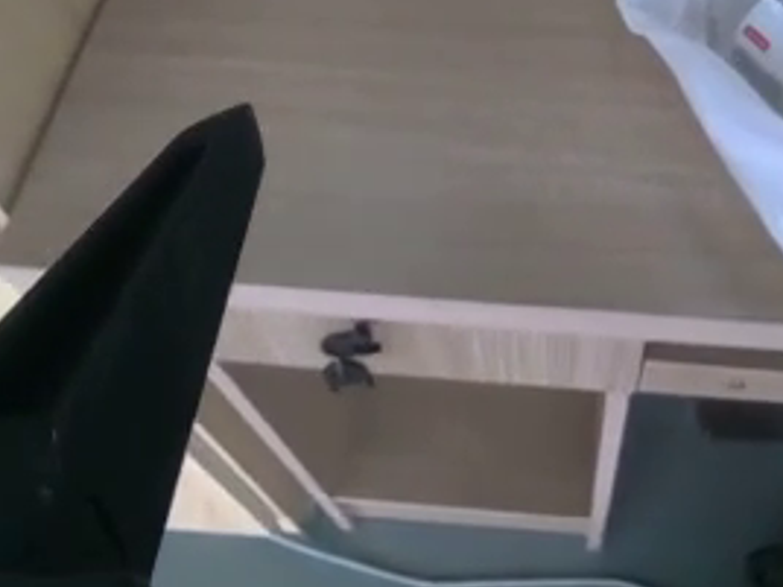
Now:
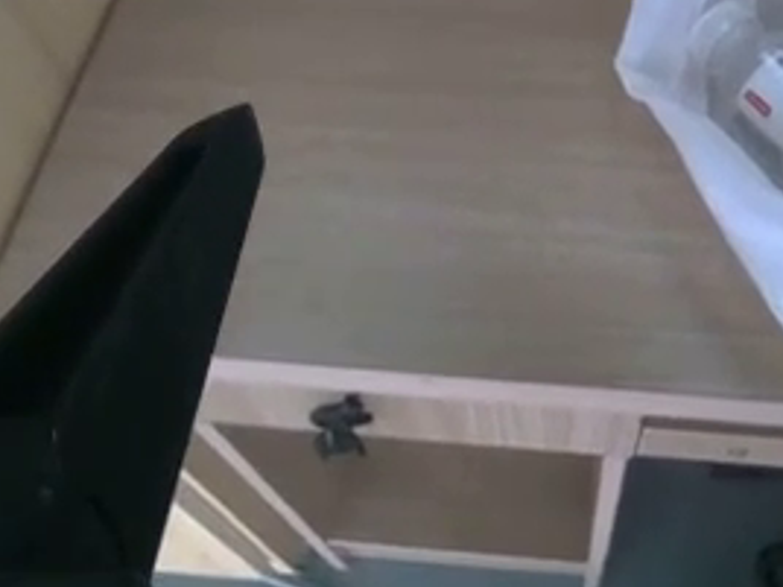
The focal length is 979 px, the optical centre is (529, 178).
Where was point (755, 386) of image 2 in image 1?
[753, 309]
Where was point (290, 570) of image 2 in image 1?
[296, 529]
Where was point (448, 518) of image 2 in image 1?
[453, 476]
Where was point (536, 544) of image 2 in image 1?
[539, 500]
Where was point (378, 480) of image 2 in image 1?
[384, 432]
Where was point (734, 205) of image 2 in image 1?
[733, 131]
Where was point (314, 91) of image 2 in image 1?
[322, 34]
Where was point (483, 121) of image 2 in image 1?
[488, 61]
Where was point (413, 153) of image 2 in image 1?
[420, 91]
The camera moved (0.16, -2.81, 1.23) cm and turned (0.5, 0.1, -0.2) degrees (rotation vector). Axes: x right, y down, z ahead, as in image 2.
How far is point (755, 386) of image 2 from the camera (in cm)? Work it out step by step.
Same point in image 1: (753, 309)
Lens distortion: small
Corrected for the turn = (753, 309) rotated by (-0.5, -0.1, 0.2) degrees = (751, 318)
Disparity in y = 318 - 386 = -68 px
Pixels from centre = 318 - 178 = 140 px
Depth = (focal length * move down - pixels from centre * move ahead) / disparity = (979 * (-2.81) - 140 * 1.23) / (-68) = (-2750.99 - 172.2) / (-68) = -2923.19 / (-68) = 43.0 cm
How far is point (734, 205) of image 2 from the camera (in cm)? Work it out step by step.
Same point in image 1: (733, 131)
Lens distortion: small
Corrected for the turn = (733, 131) rotated by (-0.5, -0.1, 0.2) degrees = (731, 140)
Disparity in y = 140 - 205 = -65 px
Pixels from centre = 140 - 178 = -38 px
Depth = (focal length * move down - pixels from centre * move ahead) / disparity = (979 * (-2.81) - (-38) * 1.23) / (-65) = (-2750.99 - (-46.74)) / (-65) = -2704.25 / (-65) = 41.6 cm
